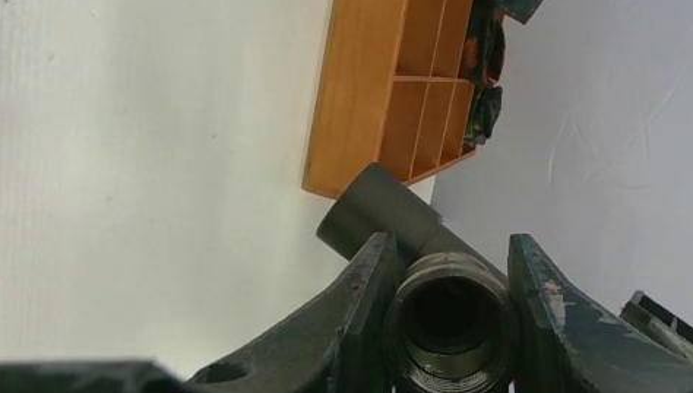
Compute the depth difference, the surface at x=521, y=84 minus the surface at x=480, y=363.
68.5 cm.
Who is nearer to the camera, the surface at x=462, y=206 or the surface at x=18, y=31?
The surface at x=18, y=31.
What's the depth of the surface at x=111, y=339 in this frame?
30.8 cm.
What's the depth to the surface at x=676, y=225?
75.9 cm.
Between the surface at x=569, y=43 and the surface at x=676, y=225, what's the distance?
27.5 cm.
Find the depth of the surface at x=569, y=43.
76.6 cm.
